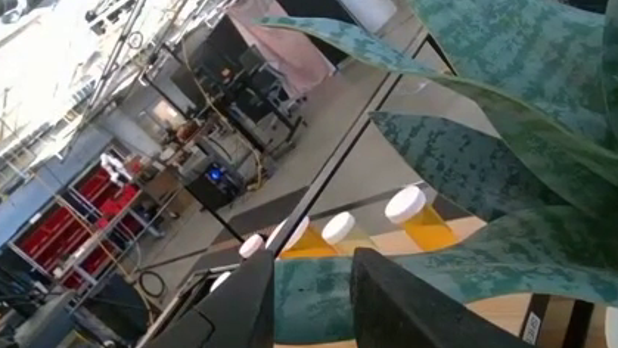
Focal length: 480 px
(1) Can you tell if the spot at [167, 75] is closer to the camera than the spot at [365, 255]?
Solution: No.
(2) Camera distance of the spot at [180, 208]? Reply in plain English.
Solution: Approximately 4.64 metres.
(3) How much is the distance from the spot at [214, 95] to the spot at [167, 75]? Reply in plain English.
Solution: Approximately 0.55 metres.
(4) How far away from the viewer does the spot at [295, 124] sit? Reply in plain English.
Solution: Depth: 4.92 metres.
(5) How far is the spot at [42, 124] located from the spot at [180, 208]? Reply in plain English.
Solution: Straight line: 1.54 metres.
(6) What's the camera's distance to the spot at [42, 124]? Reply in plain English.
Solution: Its depth is about 4.37 metres.
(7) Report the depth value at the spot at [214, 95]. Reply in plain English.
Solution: Looks like 4.58 metres.
